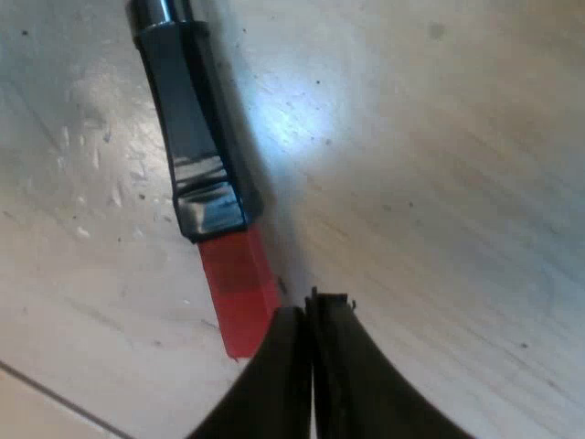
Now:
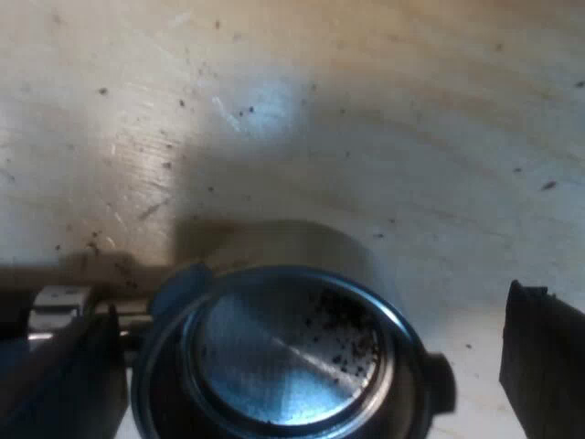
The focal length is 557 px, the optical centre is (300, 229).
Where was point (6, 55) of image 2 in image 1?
out of view
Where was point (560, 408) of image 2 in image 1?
on the gripper
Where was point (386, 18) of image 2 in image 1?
out of view
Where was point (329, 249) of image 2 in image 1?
out of view
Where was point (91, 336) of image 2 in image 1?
on the gripper
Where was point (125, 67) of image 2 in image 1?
out of view
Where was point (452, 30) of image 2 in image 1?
out of view
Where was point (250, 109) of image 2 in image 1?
out of view
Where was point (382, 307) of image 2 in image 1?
out of view
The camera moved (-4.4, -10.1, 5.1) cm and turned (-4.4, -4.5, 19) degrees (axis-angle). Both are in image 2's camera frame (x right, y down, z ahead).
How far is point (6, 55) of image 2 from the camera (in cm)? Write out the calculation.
In image 1: out of view, so can't triangulate
Estimated depth ~ 12.9 cm
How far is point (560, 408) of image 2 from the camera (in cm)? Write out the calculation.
In image 1: it moves with the camera, so can't triangulate
Estimated depth ~ 8.4 cm
